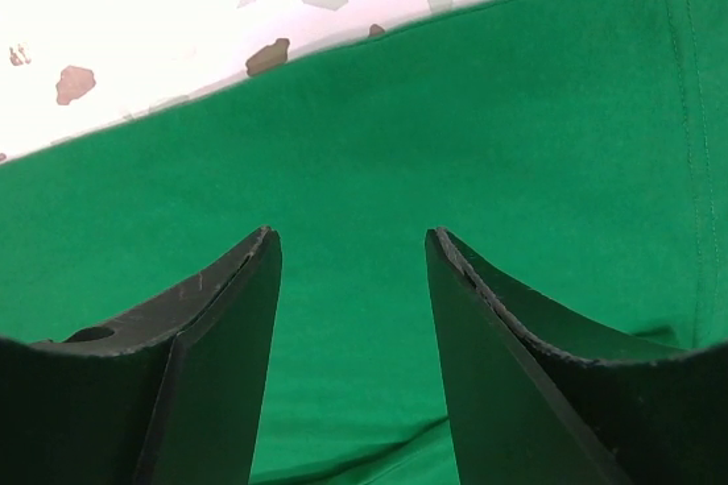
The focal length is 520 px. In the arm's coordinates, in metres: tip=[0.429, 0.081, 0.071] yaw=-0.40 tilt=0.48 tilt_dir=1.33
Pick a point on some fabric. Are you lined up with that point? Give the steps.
Fabric: at (563, 123)
Spot straight below the gripper: (365, 163)
Gap right in the picture ≈ 0.072 m
Gap up in the picture ≈ 0.019 m
Picture right, in the arm's axes = (cos(yaw), sin(yaw)) = (cos(-0.40), sin(-0.40)) = (0.921, -0.389)
Picture up, in the arm's axes = (-sin(yaw), cos(yaw)) = (0.389, 0.921)
Move = gap right × picture right + gap up × picture up = 0.072 × (0.921, -0.389) + 0.019 × (0.389, 0.921) = (0.074, -0.011) m
Target = tip + move = (0.429, 0.081) + (0.074, -0.011) = (0.503, 0.070) m
Distance to move = √(0.074² + (-0.011)²) = 0.075 m
Lined up (within 0.02 m)? 0.075 ≥ 0.02, so no
